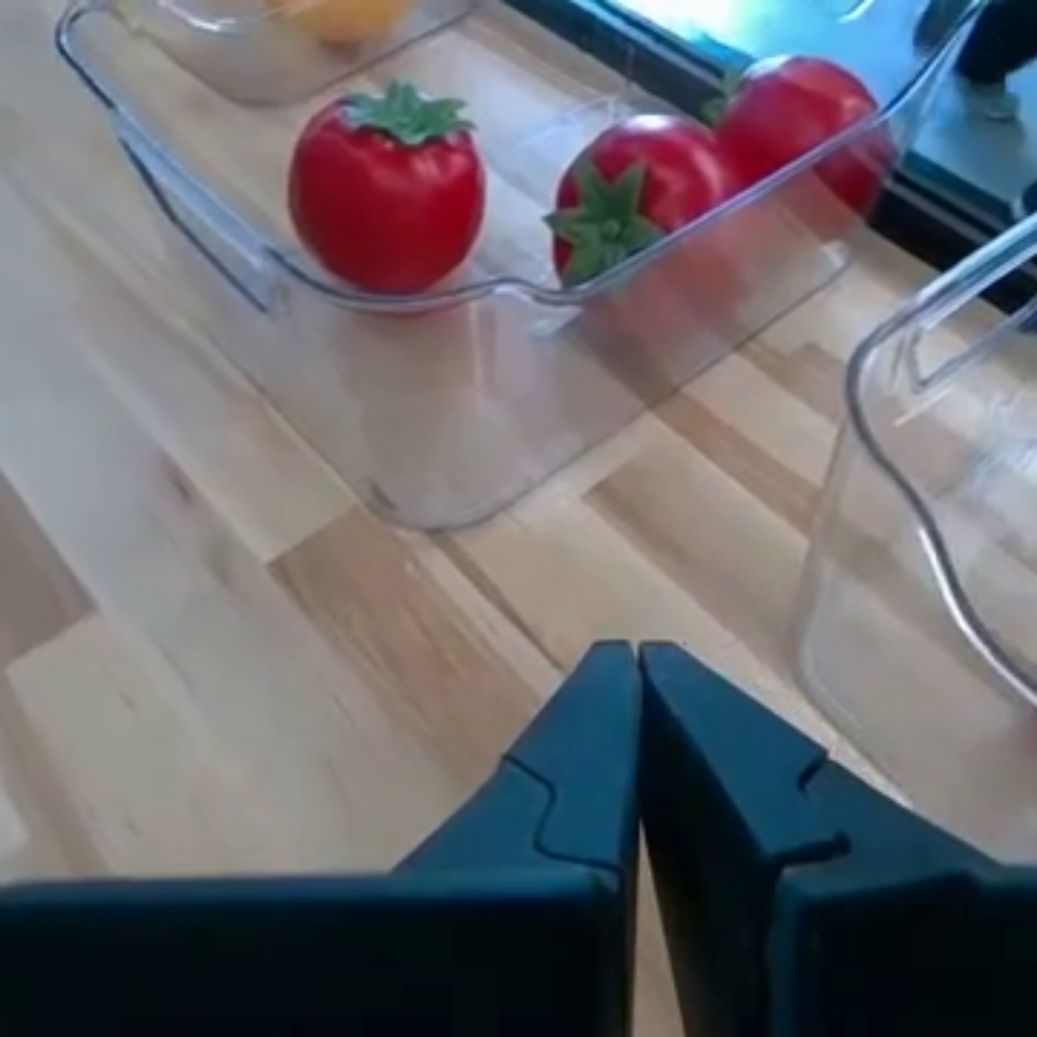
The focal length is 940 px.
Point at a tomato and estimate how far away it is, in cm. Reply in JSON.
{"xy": [387, 174], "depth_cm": 30.1}
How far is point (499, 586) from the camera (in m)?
0.286
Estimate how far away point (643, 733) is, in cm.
8.2
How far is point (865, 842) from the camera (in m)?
0.061
